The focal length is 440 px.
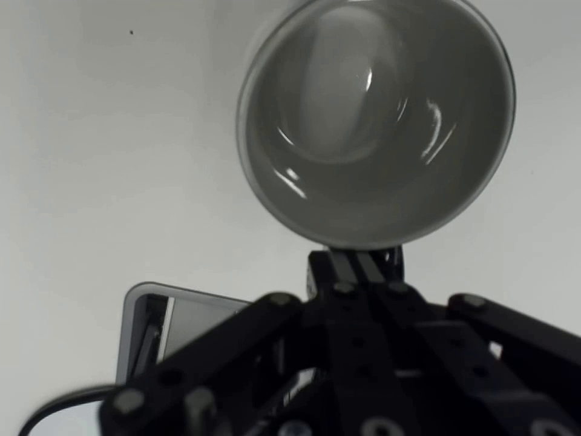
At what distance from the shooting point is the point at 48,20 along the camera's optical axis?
21.3 centimetres

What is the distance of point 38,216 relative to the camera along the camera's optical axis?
25.4 cm

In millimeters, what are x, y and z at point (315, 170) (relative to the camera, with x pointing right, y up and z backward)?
(13, 24, -228)

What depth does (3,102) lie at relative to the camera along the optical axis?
0.749ft

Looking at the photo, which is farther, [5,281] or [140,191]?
[5,281]

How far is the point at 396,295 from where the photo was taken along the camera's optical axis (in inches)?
5.07

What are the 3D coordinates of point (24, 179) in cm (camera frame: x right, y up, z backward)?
(-15.2, 2.2, -24.5)

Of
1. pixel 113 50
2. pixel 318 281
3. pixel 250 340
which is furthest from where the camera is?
pixel 113 50

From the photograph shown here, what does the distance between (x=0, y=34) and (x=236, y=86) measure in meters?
0.121

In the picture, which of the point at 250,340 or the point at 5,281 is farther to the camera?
the point at 5,281

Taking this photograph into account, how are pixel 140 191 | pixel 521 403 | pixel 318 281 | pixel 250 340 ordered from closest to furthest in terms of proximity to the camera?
pixel 521 403
pixel 250 340
pixel 318 281
pixel 140 191

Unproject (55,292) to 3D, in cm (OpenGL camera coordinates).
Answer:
(-15.0, -4.7, -27.5)

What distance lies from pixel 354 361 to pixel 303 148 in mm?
153

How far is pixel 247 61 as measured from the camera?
220mm

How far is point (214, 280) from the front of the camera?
271mm

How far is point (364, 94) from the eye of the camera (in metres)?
0.221

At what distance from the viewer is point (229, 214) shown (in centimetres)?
25.4

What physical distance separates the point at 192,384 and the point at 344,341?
3.4cm

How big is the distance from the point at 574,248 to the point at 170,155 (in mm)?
232

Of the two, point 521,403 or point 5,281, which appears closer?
point 521,403

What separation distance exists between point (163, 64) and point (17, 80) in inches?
3.11

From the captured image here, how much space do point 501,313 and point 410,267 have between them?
0.477 feet

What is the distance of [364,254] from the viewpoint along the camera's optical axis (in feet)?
0.523
